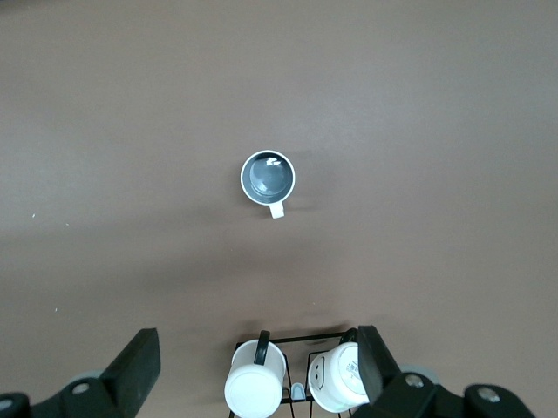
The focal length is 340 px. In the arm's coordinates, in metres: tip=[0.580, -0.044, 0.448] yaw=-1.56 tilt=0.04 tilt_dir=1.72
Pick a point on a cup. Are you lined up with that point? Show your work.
Cup: at (268, 178)
Going straight down, the gripper lands at: (281, 214)
Gap right in the picture ≈ -0.023 m
Gap up in the picture ≈ 0.063 m
Picture right, in the arm's axes = (cos(yaw), sin(yaw)) = (cos(-1.56), sin(-1.56)) = (0.011, -1.000)
Picture up, in the arm's axes = (-sin(yaw), cos(yaw)) = (1.000, 0.011)
Move = gap right · picture right + gap up · picture up = -0.023 · (0.011, -1.000) + 0.063 · (1.000, 0.011) = (0.063, 0.024) m
Target = tip + move = (0.580, -0.044) + (0.063, 0.024) = (0.643, -0.020) m
Distance to move = √(0.063² + 0.024²) = 0.067 m
Lined up (within 0.02 m)? 0.067 ≥ 0.02, so no
